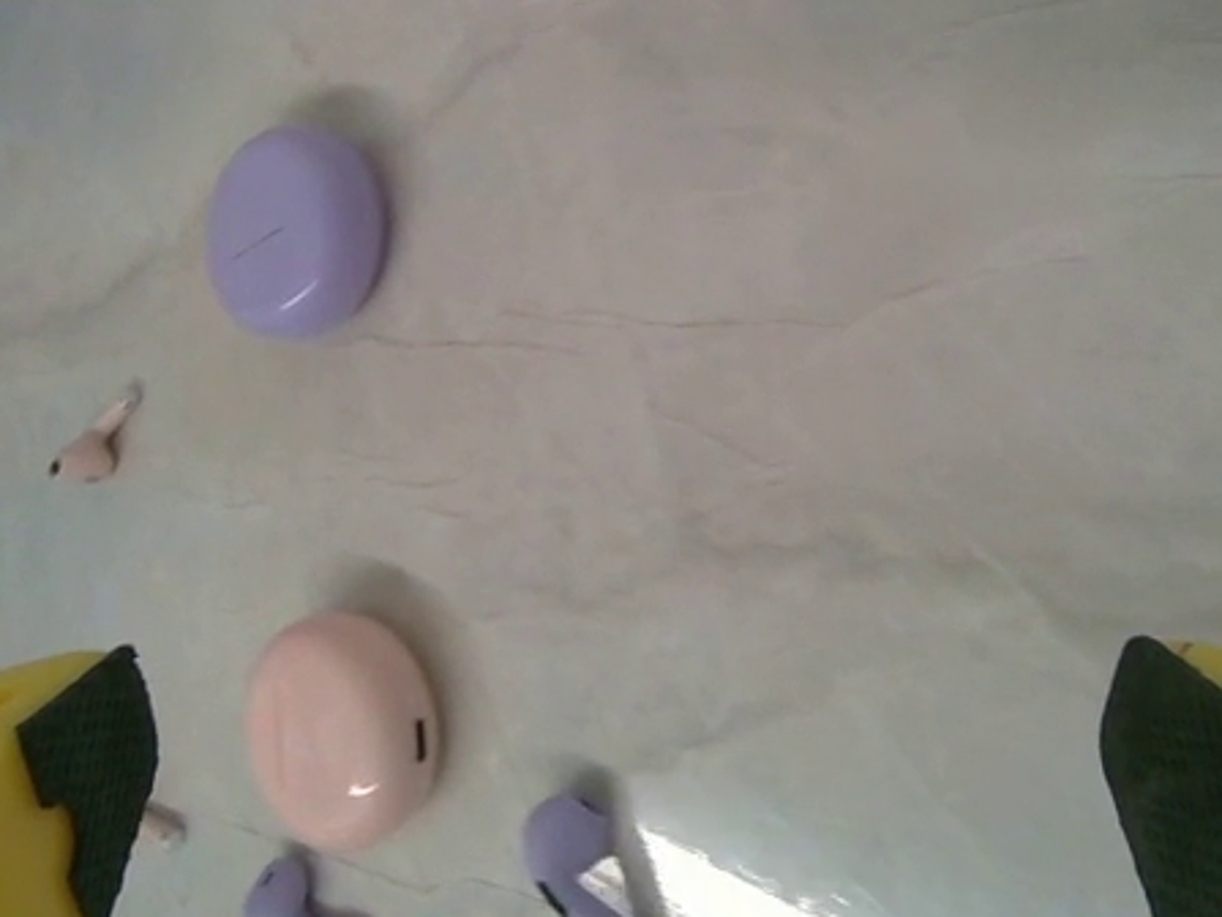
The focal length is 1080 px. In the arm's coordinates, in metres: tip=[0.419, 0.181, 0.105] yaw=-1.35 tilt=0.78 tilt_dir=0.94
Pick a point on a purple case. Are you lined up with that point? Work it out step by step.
Purple case: pixel (298, 230)
Going straight down, the gripper lands at: (945, 565)
Offset right in the picture ≈ -0.131 m
Offset up in the picture ≈ 0.064 m
Picture right, in the arm's axes = (cos(yaw), sin(yaw)) = (cos(-1.35), sin(-1.35)) = (0.219, -0.976)
Picture up, in the arm's axes = (-sin(yaw), cos(yaw)) = (0.976, 0.219)
Move = offset right × picture right + offset up × picture up = -0.131 × (0.219, -0.976) + 0.064 × (0.976, 0.219) = (0.034, 0.142) m
Target = tip + move = (0.419, 0.181) + (0.034, 0.142) = (0.453, 0.323) m
Length of the move = √(0.034² + 0.142²) = 0.146 m
Lined up (within 0.02 m)? 0.146 ≥ 0.02, so no
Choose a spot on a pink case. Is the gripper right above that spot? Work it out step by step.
Pink case: pixel (345, 727)
Going straight down, the gripper lands at: (945, 565)
Offset right in the picture ≈ -0.120 m
Offset up in the picture ≈ -0.040 m
Picture right, in the arm's axes = (cos(yaw), sin(yaw)) = (cos(-1.35), sin(-1.35)) = (0.219, -0.976)
Picture up, in the arm's axes = (-sin(yaw), cos(yaw)) = (0.976, 0.219)
Move = offset right × picture right + offset up × picture up = -0.120 × (0.219, -0.976) + (-0.040) × (0.976, 0.219) = (-0.065, 0.108) m
Target = tip + move = (0.419, 0.181) + (-0.065, 0.108) = (0.354, 0.289) m
Length of the move = √((-0.065)² + 0.108²) = 0.126 m
Lined up (within 0.02 m)? 0.126 ≥ 0.02, so no
